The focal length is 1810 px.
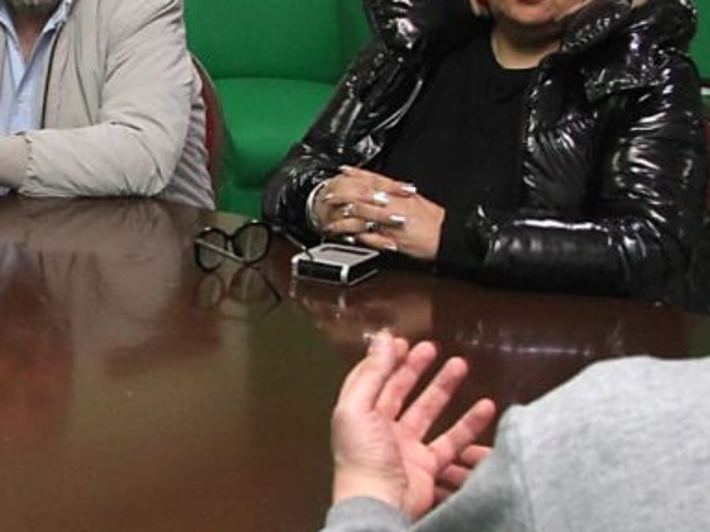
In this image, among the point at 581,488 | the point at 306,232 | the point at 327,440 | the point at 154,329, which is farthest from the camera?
the point at 306,232

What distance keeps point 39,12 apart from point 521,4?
839mm

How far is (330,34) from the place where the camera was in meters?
5.80

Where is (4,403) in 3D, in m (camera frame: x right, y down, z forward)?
(-0.34, 0.13, 1.72)

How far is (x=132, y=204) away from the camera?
2646 mm

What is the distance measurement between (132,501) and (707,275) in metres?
1.31

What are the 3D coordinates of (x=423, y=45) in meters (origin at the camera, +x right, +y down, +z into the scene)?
(0.10, -0.34, 2.81)

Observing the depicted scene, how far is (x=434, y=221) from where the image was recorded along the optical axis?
228 cm

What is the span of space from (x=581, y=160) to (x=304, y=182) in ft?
1.28

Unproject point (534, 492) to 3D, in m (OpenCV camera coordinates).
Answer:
(0.09, 0.11, 0.90)

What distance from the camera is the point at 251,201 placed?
500 cm

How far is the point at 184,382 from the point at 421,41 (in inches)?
44.6

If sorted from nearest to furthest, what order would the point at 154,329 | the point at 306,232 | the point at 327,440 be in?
the point at 327,440 < the point at 154,329 < the point at 306,232

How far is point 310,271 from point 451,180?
22.5 inches

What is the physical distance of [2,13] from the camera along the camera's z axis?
3.02 metres

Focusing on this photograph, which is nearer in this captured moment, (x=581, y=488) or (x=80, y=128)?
(x=581, y=488)

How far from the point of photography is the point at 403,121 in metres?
2.84

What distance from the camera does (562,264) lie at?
223 cm

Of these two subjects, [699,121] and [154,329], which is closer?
[154,329]

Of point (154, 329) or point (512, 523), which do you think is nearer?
point (512, 523)

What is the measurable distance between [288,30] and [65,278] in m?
3.58

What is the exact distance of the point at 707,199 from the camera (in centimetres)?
255

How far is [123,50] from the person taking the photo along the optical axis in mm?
2956
